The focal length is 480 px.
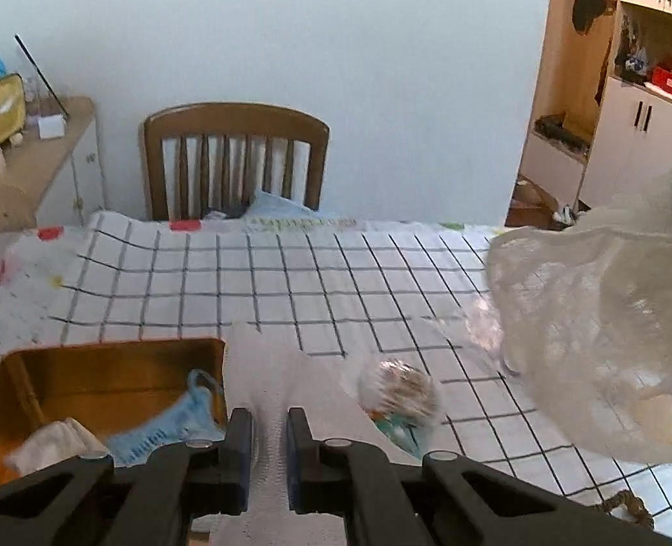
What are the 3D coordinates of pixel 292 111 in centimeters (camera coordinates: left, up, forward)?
(9.5, 38.4, 110.6)

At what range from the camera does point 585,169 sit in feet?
8.529

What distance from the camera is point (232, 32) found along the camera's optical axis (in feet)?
3.525

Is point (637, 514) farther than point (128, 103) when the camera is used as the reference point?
No

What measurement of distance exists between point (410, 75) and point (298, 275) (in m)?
0.930

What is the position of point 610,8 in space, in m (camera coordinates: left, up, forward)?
(-1.832, 1.705, 2.413)

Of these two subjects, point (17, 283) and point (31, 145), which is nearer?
point (17, 283)

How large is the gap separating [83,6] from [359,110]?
0.771m

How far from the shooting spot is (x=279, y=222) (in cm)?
65.8

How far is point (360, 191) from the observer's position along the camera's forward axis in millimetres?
1410

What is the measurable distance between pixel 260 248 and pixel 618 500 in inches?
18.88

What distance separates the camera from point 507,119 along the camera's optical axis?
1411 millimetres

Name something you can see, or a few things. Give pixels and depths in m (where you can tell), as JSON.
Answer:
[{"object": "tabletop", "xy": [271, 275], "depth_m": 0.546}, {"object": "wooden chair", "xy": [235, 159], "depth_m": 1.199}, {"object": "white lace cloth", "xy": [606, 340]}, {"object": "cluttered side cabinet", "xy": [57, 151], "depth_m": 0.788}]

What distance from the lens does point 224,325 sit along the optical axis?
1.526ft

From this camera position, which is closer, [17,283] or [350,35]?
[17,283]

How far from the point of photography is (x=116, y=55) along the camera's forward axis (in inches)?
40.04

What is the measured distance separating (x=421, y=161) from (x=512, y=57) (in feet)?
1.466

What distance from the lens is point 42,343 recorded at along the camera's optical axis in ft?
1.288
